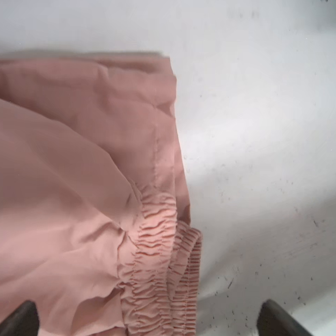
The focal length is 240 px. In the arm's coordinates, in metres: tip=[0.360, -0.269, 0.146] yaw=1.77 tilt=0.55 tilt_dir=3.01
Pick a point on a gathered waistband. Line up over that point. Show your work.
Gathered waistband: at (153, 263)
Going straight down, the gripper lands at: (120, 251)
Offset right in the picture ≈ 0.027 m
Offset up in the picture ≈ -0.009 m
Picture right, in the arm's axes = (cos(yaw), sin(yaw)) = (cos(1.77), sin(1.77)) = (-0.198, 0.980)
Picture up, in the arm's axes = (-sin(yaw), cos(yaw)) = (-0.980, -0.198)
Move = offset right × picture right + offset up × picture up = 0.027 × (-0.198, 0.980) + (-0.009) × (-0.980, -0.198) = (0.003, 0.028) m
Goal = tip + move = (0.360, -0.269) + (0.003, 0.028) = (0.363, -0.241) m
Distance to move = √(0.003² + 0.028²) = 0.028 m
Lined up already (within 0.02 m)? 0.028 ≥ 0.02, so no
